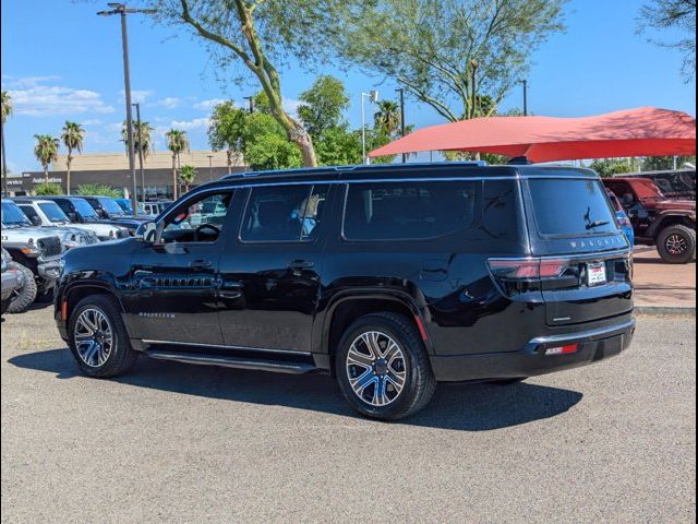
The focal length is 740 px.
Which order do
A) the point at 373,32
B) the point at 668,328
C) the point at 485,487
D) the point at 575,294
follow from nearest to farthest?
1. the point at 485,487
2. the point at 575,294
3. the point at 668,328
4. the point at 373,32

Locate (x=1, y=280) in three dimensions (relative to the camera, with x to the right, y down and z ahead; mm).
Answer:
(-3922, 203, 8352)

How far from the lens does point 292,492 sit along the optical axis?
4258mm

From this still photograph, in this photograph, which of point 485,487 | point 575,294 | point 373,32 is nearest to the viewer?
point 485,487

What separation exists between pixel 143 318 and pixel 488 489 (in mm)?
3711

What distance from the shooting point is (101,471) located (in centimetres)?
463

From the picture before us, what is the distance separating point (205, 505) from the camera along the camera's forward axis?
4.10 meters

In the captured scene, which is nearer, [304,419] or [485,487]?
[485,487]

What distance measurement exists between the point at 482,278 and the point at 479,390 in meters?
1.69

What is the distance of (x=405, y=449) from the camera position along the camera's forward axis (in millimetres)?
4941

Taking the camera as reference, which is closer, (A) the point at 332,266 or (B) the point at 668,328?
(A) the point at 332,266

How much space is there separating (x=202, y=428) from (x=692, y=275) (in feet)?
37.8

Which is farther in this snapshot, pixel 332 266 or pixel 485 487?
pixel 332 266

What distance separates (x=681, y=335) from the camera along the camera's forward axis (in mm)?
8789

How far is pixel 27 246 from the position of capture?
11.9 metres

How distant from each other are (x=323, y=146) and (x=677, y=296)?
23752 mm

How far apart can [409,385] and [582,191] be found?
6.62 feet

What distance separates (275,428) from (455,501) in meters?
1.78

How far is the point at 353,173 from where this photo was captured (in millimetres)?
5914

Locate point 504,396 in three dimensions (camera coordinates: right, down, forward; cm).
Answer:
(130, 112, 618)

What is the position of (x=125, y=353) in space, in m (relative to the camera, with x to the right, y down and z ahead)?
(-2.09, 0.86, 6.95)

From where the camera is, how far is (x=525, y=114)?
110ft

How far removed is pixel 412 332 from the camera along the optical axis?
5410 mm
